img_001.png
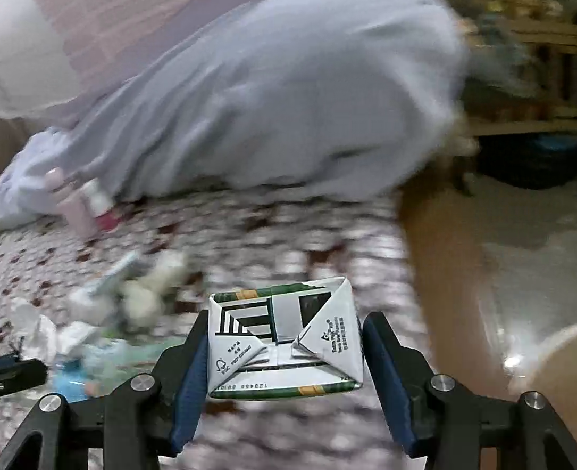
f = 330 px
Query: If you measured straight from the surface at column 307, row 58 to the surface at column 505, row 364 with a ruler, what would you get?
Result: 308 mm
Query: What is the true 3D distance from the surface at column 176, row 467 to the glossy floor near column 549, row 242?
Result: 981 mm
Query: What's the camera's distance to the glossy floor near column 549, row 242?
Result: 710 mm
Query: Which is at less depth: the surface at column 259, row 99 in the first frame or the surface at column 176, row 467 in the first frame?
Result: The surface at column 176, row 467 in the first frame
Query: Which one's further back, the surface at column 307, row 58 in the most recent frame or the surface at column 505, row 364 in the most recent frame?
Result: The surface at column 307, row 58 in the most recent frame
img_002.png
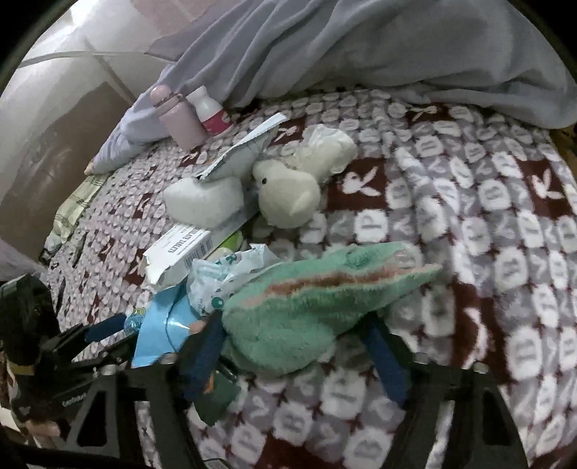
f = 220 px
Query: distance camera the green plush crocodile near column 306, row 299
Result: 104 mm
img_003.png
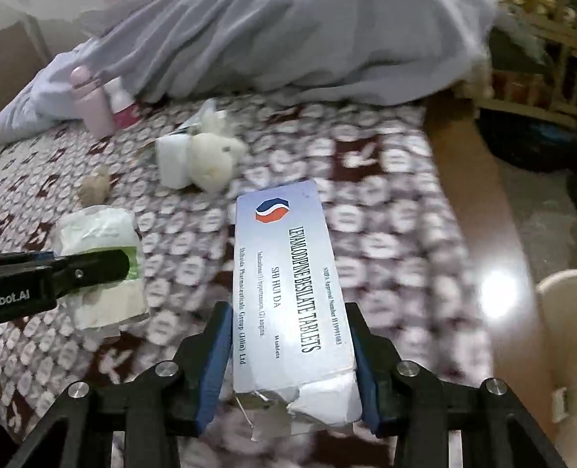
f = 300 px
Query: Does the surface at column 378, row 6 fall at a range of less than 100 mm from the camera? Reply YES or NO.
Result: NO
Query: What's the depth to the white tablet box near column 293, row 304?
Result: 112 mm
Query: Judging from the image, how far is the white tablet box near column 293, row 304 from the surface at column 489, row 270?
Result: 158 mm
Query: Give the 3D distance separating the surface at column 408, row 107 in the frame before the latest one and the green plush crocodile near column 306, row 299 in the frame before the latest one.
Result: 243 mm
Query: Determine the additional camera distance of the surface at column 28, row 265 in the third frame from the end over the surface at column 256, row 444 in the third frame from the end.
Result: 426 mm
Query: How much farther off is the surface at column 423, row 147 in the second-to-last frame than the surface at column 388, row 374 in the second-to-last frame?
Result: 74 mm
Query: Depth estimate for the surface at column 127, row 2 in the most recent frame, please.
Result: 434 mm
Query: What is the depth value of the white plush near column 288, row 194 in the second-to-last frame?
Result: 149 mm
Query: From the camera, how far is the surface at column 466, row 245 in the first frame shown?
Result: 282 mm
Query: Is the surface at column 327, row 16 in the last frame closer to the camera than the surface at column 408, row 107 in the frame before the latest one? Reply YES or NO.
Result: NO
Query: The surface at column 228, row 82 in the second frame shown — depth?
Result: 272 mm
